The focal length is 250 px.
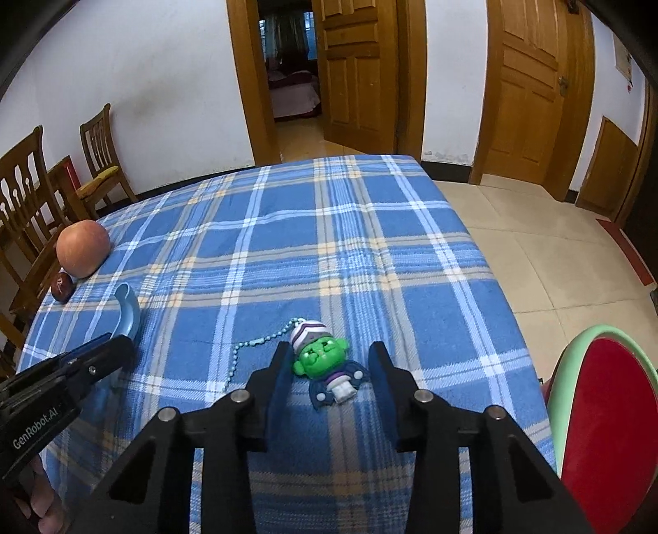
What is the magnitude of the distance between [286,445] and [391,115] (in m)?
1.71

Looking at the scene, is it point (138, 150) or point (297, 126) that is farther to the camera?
point (297, 126)

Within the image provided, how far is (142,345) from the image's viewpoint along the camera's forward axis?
0.14m

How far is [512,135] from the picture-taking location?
3.910 ft

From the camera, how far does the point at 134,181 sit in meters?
1.32

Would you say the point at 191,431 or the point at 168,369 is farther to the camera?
the point at 168,369

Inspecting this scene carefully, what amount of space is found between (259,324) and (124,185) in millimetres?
1883

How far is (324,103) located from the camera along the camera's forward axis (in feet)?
5.59

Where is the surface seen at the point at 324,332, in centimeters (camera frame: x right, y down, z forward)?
(-0.3, 2.3, 12.4)

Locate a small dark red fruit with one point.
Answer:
(62,286)

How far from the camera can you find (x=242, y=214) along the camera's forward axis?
0.23m

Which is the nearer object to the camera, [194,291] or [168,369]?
[168,369]

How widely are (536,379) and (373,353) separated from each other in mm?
105

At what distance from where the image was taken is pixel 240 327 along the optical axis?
0.477ft

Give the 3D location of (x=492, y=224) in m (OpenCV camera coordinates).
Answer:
(0.844, -0.319, 1.091)

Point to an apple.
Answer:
(82, 247)

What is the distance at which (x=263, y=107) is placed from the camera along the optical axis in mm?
1124

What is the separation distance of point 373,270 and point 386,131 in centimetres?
164.1

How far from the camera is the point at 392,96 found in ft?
3.91
